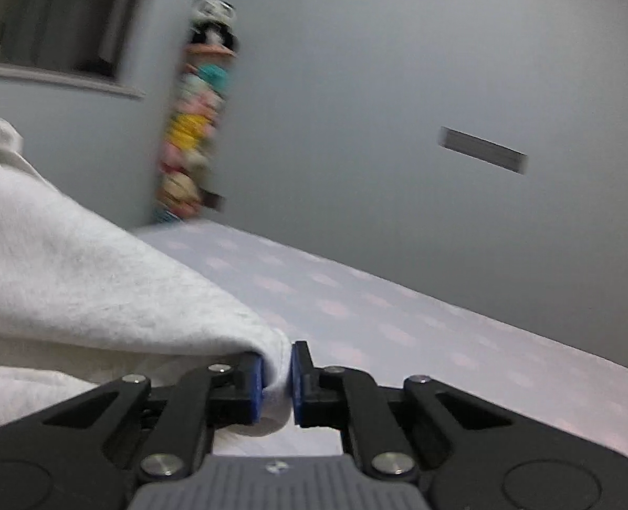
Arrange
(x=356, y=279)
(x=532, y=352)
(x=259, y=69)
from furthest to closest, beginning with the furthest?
(x=259, y=69), (x=356, y=279), (x=532, y=352)

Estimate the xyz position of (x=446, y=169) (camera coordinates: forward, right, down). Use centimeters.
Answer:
(161.9, 58.4, -36.9)

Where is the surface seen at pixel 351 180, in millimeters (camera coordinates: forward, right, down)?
(1771, 174, -339)

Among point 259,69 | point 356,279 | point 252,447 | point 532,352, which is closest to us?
point 252,447

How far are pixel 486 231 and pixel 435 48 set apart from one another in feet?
2.809

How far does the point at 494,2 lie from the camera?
1.395 m

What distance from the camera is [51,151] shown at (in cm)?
132.8

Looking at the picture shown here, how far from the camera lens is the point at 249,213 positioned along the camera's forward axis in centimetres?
196.4

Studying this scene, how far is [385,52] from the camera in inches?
63.75

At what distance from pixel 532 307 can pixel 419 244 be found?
0.601 meters

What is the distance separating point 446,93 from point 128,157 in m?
1.537

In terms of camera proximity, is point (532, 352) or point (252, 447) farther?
point (532, 352)

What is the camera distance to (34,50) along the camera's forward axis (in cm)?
118.3

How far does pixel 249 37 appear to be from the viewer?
1.814m

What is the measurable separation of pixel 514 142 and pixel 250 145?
126.7cm

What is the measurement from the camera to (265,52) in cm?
180.6

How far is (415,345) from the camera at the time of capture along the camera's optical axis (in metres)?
0.709

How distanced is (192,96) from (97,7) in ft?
2.323

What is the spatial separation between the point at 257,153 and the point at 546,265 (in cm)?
148.0

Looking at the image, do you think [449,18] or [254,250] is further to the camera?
[449,18]

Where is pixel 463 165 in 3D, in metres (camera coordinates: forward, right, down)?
(1.591, 0.656, -0.388)

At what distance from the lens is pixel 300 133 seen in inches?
71.47

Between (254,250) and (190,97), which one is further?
(190,97)
